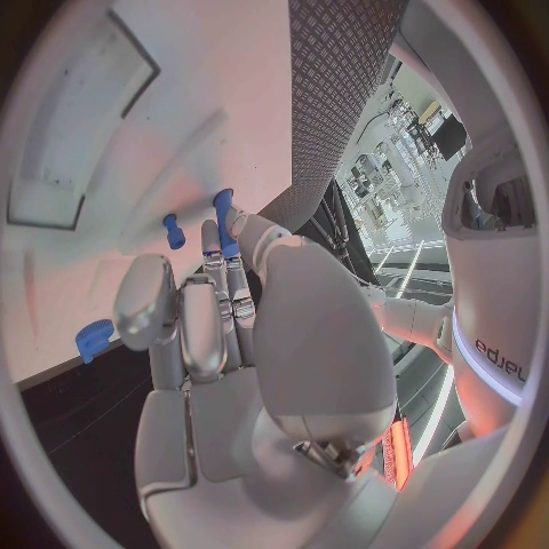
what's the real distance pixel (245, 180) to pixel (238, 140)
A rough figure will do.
~5 cm
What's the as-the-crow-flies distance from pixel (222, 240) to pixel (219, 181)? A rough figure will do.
~4 cm
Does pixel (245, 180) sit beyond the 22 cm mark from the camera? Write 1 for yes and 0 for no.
0
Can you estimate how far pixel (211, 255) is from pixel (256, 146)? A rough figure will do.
~8 cm
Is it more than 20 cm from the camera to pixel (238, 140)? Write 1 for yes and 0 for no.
0
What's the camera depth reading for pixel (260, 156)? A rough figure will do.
~13 cm
